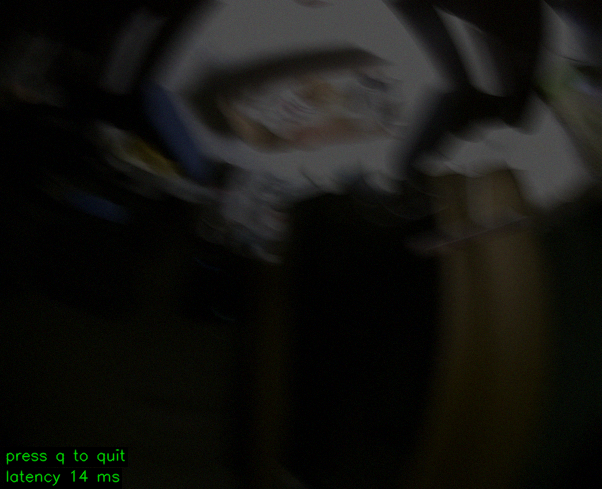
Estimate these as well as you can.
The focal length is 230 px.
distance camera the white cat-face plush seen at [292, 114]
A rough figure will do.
Somewhere near 35 cm.
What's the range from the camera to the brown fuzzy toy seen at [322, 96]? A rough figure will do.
29 cm or so.
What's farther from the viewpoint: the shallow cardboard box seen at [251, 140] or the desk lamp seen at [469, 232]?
The shallow cardboard box is more distant.
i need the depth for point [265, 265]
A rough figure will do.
124 cm from the camera.
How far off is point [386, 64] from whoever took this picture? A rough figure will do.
Looks like 24 cm.
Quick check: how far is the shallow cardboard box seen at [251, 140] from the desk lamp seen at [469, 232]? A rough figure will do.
It comes to 38 cm.
